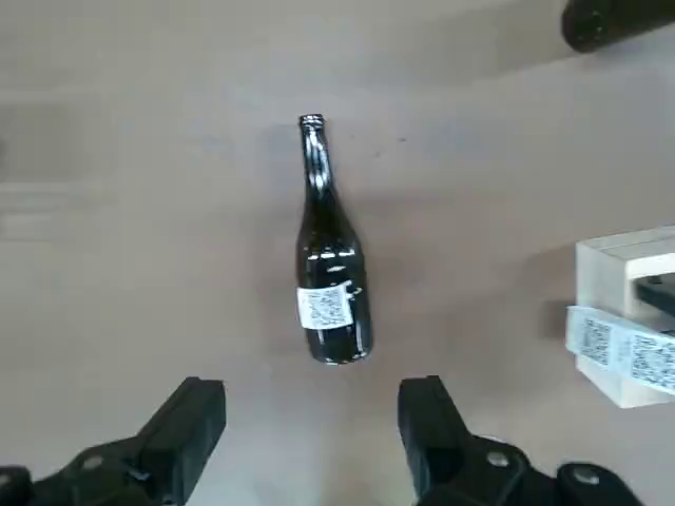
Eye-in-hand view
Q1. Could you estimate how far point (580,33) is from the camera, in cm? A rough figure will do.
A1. around 46 cm

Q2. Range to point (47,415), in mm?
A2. around 591 mm

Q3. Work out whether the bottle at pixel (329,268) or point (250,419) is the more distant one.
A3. point (250,419)

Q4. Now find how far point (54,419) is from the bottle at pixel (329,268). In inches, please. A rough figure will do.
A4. around 19 in

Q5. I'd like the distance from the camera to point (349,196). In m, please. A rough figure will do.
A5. around 0.52 m

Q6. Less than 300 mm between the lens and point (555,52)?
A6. no

